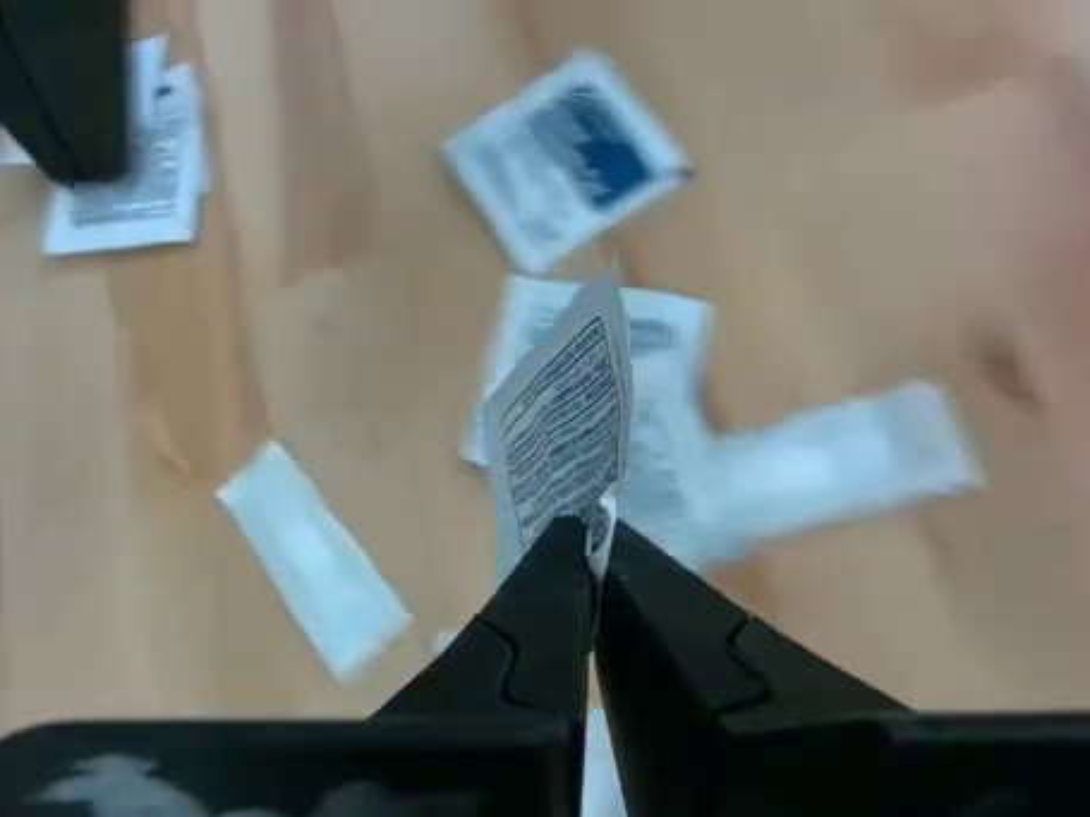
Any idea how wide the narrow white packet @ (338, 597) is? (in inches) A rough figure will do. Close to 1 in.
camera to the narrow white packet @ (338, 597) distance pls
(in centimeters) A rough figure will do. The camera is 19 cm from the narrow white packet @ (338, 597).
